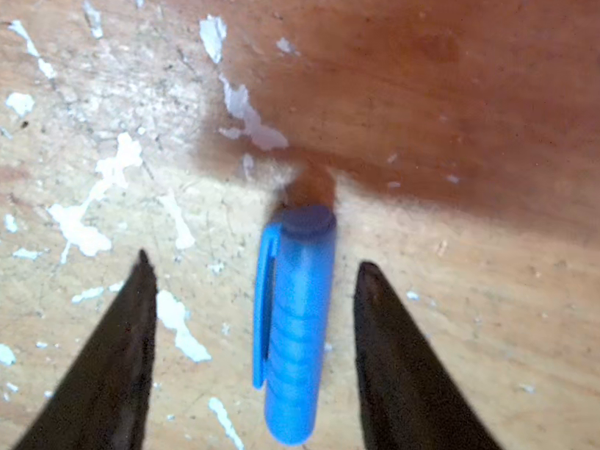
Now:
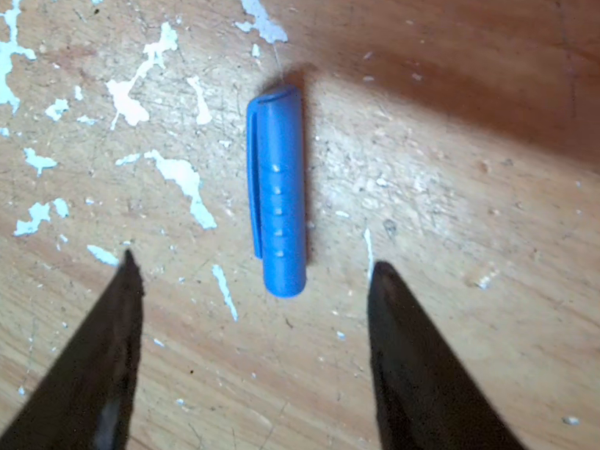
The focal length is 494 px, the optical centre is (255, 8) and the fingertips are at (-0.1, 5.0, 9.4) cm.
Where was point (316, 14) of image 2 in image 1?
[326, 114]
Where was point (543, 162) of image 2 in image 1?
out of view
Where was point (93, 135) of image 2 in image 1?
[38, 271]
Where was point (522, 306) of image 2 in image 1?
[573, 404]
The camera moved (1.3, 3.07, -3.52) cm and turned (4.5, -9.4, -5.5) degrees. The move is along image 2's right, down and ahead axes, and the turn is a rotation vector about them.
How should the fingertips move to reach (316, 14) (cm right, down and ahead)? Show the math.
Match in image 1: (326, 114)
Lens distortion: small
Without the rotation = (326, 114) rotated by (-4.5, 9.4, 5.5) degrees = (401, 171)
Parallax in y = 171 − 14 = 157 px
Pixels from centre = 171 − 8 = 163 px
Depth = (focal length × move down − pixels from centre × move ahead) / parallax = (494 × 3.07 − 163 × (-3.52)) / 157 = (1516.58 − (-573.76)) / 157 = 2090.34 / 157 = 13.3 cm
Right of the camera = (x − centre x) × depth / focal length = (316 − 255) × 13.3 / 494 = 1.6 cm
Down from the camera = (y − centre y) × depth / focal length = (14 − 8) × 13.3 / 494 = 0.2 cm
From the fingertips = (right, down, depth) − fingertips = (1.6, 0.2, 13.3) − (-0.1, 5.0, 9.4) = (1.7, -4.8, 3.9) cm
Between the fingers? no
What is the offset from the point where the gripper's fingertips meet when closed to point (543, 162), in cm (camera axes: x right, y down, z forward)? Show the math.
Match in image 1: out of view, so can't triangulate
Estimated depth ≈ 12.5 cm
Right of the camera ≈ 7.3 cm
Down from the camera ≈ 3.7 cm
From the fingertips = (right, down, depth) − fingertips = (7.3, 3.7, 12.5) − (-0.1, 5.0, 9.4) = (7.4, -1.3, 3.1) cm
Between the fingers? no
